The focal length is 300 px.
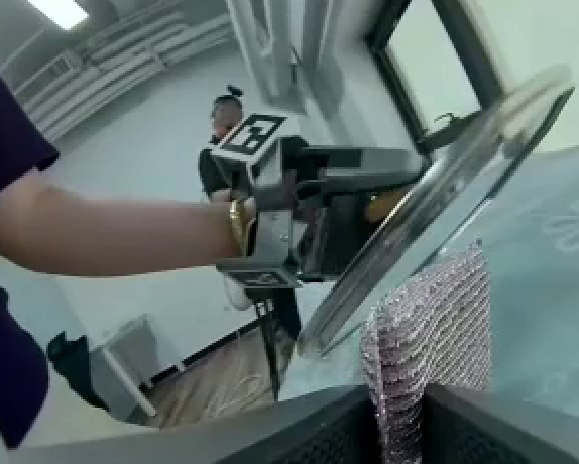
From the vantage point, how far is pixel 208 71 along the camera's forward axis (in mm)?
3062

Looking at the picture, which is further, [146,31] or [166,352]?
[166,352]

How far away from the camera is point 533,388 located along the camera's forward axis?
13.0 centimetres

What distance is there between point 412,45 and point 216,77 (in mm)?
2149

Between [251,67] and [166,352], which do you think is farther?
[166,352]

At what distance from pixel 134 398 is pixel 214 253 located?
10.384ft

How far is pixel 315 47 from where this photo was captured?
7.636 feet

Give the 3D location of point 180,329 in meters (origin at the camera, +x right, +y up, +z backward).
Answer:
(-1.186, -1.010, -3.284)

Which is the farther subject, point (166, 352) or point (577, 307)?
point (166, 352)

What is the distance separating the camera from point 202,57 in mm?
3043

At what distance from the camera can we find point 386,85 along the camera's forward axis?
1.985 m

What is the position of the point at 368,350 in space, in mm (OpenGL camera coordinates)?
(23, -37, -89)

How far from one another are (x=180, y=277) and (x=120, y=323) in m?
0.881

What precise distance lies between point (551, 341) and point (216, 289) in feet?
10.778

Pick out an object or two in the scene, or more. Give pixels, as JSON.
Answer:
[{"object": "mesh scrubber", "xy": [430, 321]}]

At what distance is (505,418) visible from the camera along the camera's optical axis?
0.191 ft

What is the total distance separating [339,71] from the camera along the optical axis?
6.748ft

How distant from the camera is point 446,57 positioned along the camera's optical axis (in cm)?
130.9
